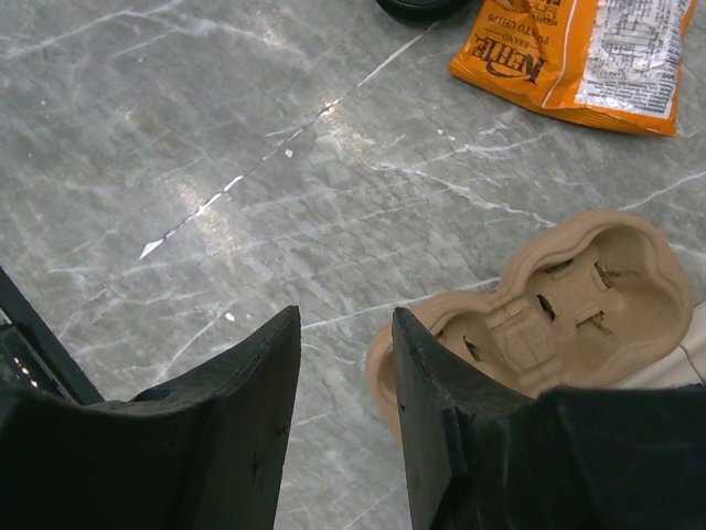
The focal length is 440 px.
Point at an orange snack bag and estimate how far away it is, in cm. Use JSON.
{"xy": [594, 63], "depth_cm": 31.2}
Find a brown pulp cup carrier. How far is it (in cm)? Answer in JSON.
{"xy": [589, 304], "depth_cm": 31.7}
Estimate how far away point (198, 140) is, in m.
0.352
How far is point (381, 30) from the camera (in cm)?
33.9
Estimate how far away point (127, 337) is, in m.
0.366
